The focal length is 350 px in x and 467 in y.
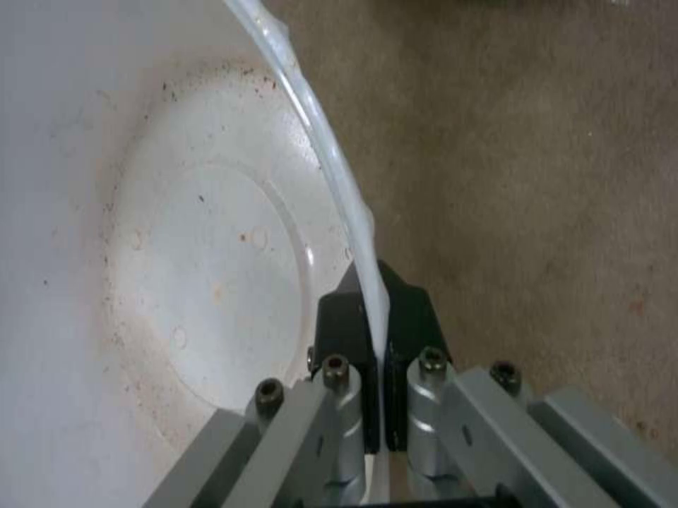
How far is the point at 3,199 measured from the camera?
0.174m

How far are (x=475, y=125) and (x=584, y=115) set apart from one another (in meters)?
0.172

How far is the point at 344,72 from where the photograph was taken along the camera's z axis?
69.7cm

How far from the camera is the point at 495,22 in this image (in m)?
0.598

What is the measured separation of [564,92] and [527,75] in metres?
0.064

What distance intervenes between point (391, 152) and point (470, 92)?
0.164 m

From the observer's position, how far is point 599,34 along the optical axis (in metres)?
0.551

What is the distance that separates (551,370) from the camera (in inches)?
25.41

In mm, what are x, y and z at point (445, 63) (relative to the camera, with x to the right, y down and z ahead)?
(199, -267, 634)

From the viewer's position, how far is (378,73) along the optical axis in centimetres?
67.6

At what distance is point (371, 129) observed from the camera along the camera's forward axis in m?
0.696

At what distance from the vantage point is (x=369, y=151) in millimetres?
703

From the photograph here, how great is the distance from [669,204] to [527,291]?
233 mm

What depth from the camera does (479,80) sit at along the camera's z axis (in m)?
0.620

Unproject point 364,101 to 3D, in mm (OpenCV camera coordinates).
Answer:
(51, -233, 693)

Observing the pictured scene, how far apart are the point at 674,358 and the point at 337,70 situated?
2.368ft

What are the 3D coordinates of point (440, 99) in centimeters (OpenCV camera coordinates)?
(19.1, -22.0, 64.5)

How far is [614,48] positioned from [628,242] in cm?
24.2
